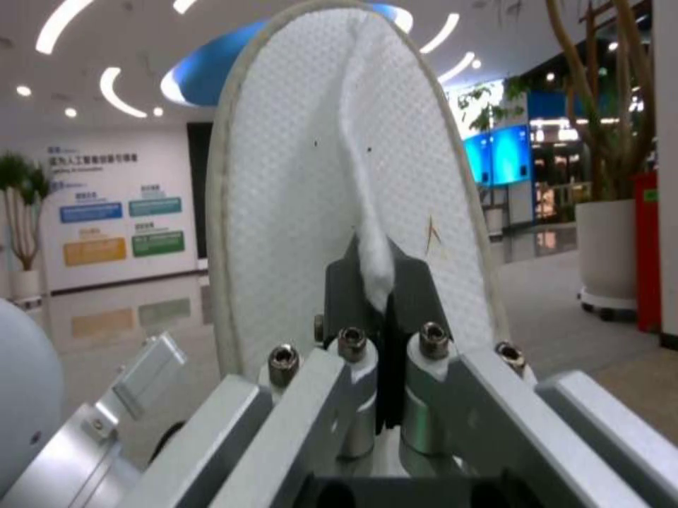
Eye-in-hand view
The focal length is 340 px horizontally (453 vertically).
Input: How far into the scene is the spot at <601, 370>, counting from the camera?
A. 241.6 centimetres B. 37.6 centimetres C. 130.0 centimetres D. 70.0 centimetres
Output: C
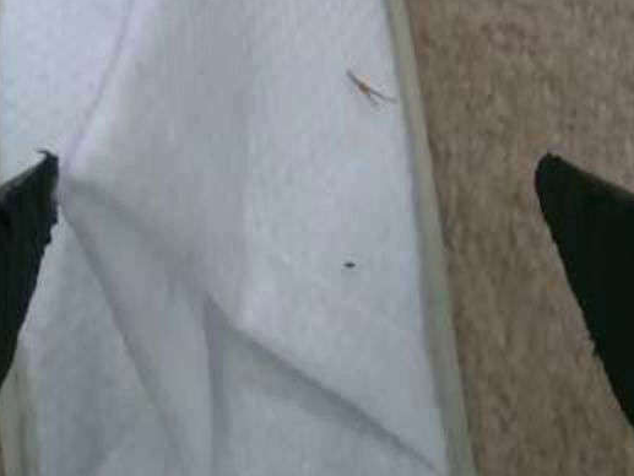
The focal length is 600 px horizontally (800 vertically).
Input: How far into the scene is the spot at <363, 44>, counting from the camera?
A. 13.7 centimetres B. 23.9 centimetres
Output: A
